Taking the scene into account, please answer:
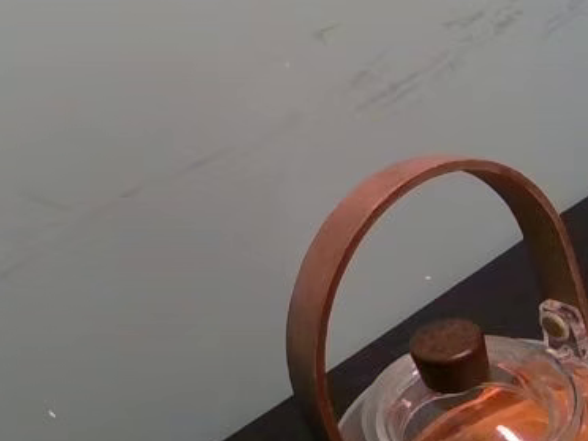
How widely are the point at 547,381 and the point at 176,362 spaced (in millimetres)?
279

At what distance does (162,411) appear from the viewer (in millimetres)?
448

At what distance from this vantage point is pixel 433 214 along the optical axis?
0.477 meters

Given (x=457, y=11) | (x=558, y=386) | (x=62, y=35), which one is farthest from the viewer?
(x=457, y=11)

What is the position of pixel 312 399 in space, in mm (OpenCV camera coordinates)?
(5, 53, 192)

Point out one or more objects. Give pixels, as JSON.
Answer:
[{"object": "clear glass teapot", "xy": [503, 424]}]

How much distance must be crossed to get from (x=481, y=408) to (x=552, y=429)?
21mm

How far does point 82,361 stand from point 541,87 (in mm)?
392

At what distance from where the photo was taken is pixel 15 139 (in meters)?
0.364

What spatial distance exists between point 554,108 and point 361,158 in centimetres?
16.8

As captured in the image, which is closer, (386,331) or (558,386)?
(558,386)

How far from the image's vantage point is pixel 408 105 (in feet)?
1.492

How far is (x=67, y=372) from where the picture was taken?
0.415m

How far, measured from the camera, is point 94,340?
16.36 inches

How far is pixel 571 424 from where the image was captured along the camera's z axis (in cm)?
20.9

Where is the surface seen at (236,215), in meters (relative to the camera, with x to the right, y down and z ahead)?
(-0.040, -0.004, 0.426)

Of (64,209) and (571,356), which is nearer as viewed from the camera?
(571,356)

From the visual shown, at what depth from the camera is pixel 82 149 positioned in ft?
1.244
